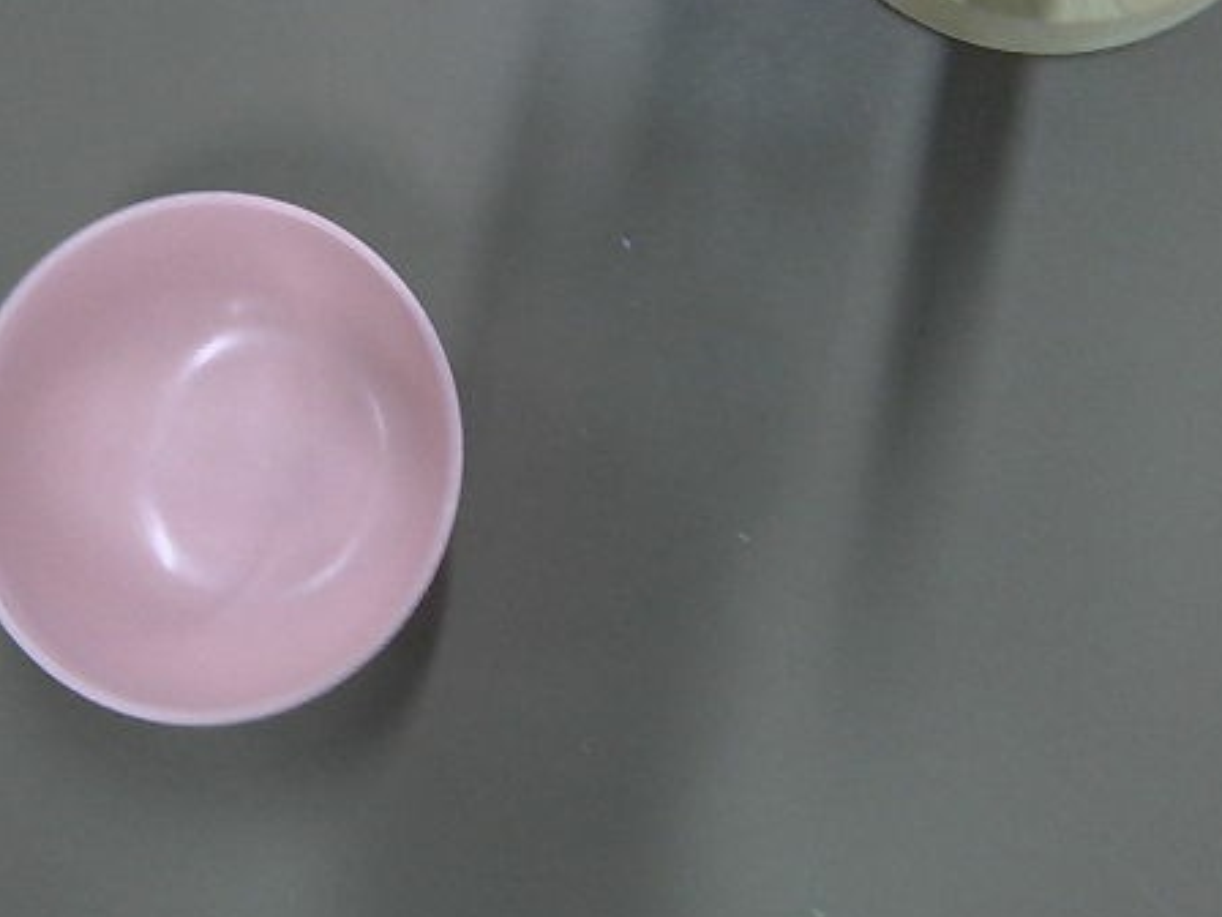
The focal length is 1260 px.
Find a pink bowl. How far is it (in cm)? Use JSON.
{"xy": [208, 432], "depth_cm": 37.4}
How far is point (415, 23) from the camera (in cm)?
39.1
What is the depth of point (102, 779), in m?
0.370
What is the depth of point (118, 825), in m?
0.368
